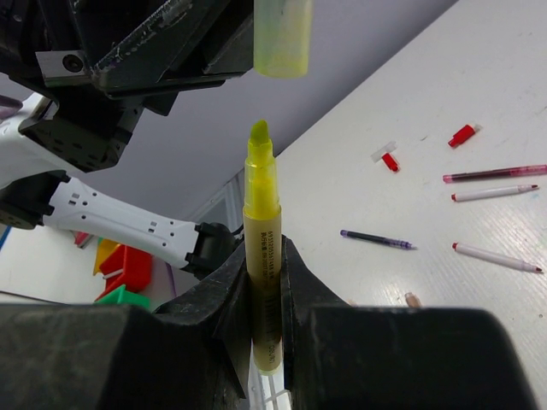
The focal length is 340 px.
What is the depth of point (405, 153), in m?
0.513
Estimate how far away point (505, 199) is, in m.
0.385
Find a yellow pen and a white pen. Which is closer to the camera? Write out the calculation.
Yellow pen: pixel (262, 208), depth ≈ 9.4 cm
White pen: pixel (460, 248), depth ≈ 39.0 cm
Comparison: 9.4 < 39.0
Closer: yellow pen
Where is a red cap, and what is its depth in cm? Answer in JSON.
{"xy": [467, 131], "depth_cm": 44.8}
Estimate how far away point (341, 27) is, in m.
0.635
